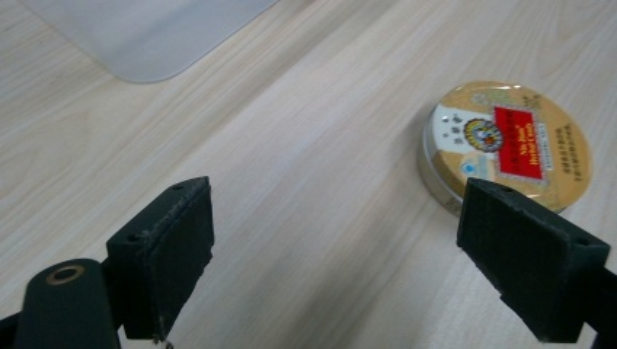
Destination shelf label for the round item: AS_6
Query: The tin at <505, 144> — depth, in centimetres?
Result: ~13.9 centimeters
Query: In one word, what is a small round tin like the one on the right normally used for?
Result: Storage
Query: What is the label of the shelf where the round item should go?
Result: AS_6
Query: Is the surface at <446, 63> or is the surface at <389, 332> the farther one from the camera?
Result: The surface at <446, 63>
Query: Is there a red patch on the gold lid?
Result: Yes, there is a red patch on the gold lid.
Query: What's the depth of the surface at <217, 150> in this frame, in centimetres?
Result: ~16.1 centimeters
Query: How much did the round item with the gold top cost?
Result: Can't tell from the photo
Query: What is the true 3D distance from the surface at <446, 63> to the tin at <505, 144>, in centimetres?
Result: ~7.7 centimeters
